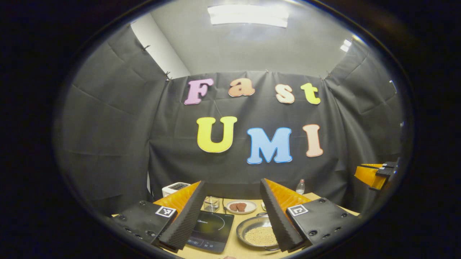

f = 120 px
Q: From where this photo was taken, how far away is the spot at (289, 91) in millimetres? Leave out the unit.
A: 1085
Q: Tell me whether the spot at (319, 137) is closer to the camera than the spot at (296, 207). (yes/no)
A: No
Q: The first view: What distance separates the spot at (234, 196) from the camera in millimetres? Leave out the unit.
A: 837
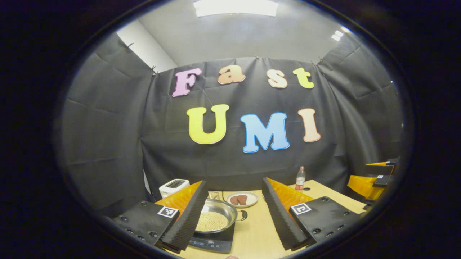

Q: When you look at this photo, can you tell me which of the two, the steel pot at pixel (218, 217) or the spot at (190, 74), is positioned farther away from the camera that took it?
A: spot at (190, 74)
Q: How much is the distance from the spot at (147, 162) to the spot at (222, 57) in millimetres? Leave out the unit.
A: 3315
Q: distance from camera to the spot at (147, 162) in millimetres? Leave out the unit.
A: 867
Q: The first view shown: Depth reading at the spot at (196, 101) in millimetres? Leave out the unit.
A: 1162
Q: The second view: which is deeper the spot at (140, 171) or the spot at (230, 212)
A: spot at (140, 171)
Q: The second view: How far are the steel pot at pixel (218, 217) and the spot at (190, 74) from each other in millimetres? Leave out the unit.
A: 1470
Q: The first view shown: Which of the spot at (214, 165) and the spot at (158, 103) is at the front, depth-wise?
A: spot at (214, 165)
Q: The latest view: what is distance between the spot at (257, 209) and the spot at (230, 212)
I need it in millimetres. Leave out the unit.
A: 211
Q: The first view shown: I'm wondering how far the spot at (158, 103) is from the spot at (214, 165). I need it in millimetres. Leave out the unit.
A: 1063
